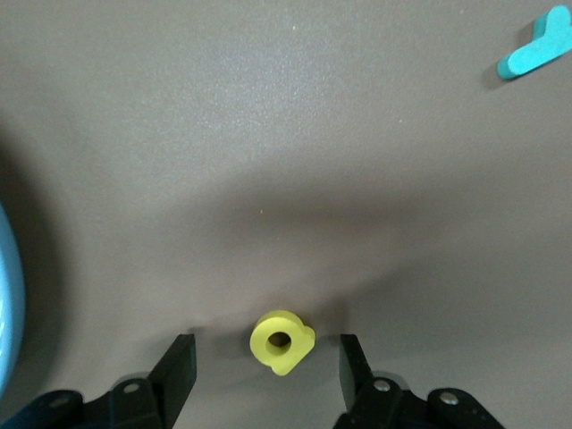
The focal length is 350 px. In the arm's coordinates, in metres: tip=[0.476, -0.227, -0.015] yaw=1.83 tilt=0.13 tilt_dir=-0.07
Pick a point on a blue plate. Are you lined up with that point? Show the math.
Blue plate: pixel (11, 268)
Where the gripper would land: (267, 349)
Error right in the picture ~ -0.089 m
Error up in the picture ~ 0.052 m
Picture right, in the arm's axes = (cos(yaw), sin(yaw)) = (cos(1.83), sin(1.83)) = (-0.256, 0.967)
Picture up, in the arm's axes = (-sin(yaw), cos(yaw)) = (-0.967, -0.256)
Move = error right * picture right + error up * picture up = -0.089 * (-0.256, 0.967) + 0.052 * (-0.967, -0.256) = (-0.027, -0.099) m
New position = tip + move = (0.476, -0.227) + (-0.027, -0.099) = (0.449, -0.326) m
Length of the move = sqrt((-0.027)**2 + (-0.099)**2) = 0.103 m
Lined up (within 0.02 m)? 0.103 >= 0.02, so no
